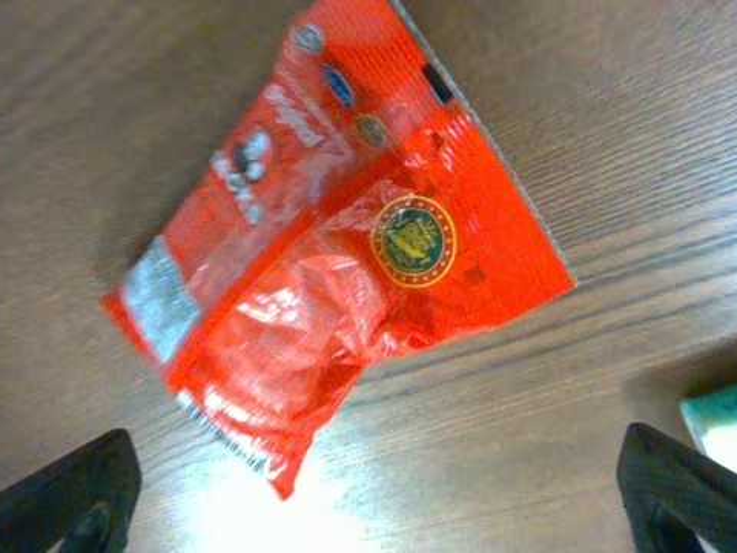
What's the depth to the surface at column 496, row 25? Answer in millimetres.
156
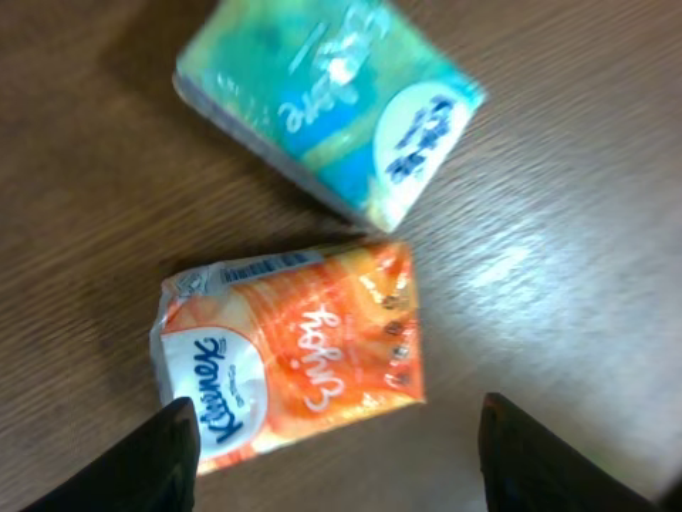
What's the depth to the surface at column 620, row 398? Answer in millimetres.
212
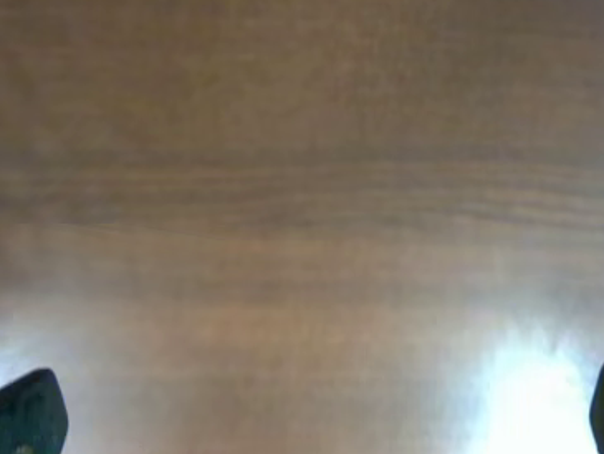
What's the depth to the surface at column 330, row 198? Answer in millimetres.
312
